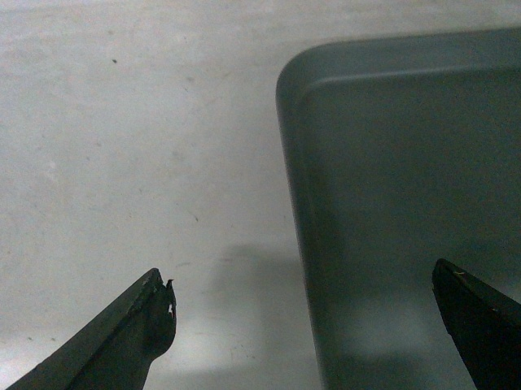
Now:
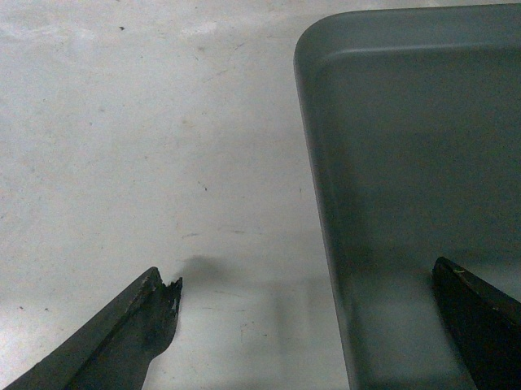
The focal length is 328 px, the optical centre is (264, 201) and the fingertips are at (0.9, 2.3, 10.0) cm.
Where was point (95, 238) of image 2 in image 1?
[96, 270]
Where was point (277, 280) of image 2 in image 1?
[263, 305]
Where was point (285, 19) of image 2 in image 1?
[269, 47]
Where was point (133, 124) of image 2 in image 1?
[127, 157]
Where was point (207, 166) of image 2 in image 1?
[197, 196]
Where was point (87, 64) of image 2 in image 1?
[83, 99]
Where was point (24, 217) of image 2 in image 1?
[29, 251]
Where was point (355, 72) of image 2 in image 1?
[335, 99]
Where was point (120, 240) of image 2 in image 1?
[118, 271]
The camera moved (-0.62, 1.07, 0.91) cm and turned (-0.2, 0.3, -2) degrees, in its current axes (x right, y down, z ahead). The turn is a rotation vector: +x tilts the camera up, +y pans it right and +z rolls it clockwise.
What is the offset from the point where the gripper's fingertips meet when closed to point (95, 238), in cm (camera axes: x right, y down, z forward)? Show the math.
Same point in image 1: (96, 270)
Lens distortion: small
Corrected for the turn = (96, 270) rotated by (0.2, -0.3, 2) degrees = (92, 263)
Shift in y = 263 - 238 = 25 px
Pixels from centre = 263 - 201 = 62 px
Depth = (focal length * move down - pixels from centre * move ahead) / shift = (328 * 1.07 - 62 * 0.91) / 25 = (350.96 - 56.42) / 25 = 294.54 / 25 = 11.8 cm
Right of the camera = (x - centre x) * depth / focal length = (95 - 264) * 11.8 / 328 = -6.1 cm
Down from the camera = (y - centre y) * depth / focal length = (238 - 201) * 11.8 / 328 = 1.3 cm
Offset = (right, down, depth) - fingertips = (-6.1, 1.3, 11.8) - (0.9, 2.3, 10.0) = (-7.0, -1.0, 1.8) cm
Between the fingers? no
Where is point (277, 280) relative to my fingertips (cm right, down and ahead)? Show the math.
Same point in image 1: (263, 305)
Lens distortion: small
Corrected for the turn = (263, 305) rotated by (0.2, -0.3, 2) degrees = (258, 304)
Shift in y = 304 - 280 = 24 px
Pixels from centre = 304 - 201 = 103 px
Depth = (focal length * move down - pixels from centre * move ahead) / shift = (328 * 1.07 - 103 * 0.91) / 24 = (350.96 - 93.73) / 24 = 257.23 / 24 = 10.7 cm
Right of the camera = (x - centre x) * depth / focal length = (277 - 264) * 10.7 / 328 = 0.4 cm
Down from the camera = (y - centre y) * depth / focal length = (280 - 201) * 10.7 / 328 = 2.6 cm
Offset = (right, down, depth) - fingertips = (0.4, 2.6, 10.7) - (0.9, 2.3, 10.0) = (-0.5, 0.3, 0.7) cm
Between the fingers? yes
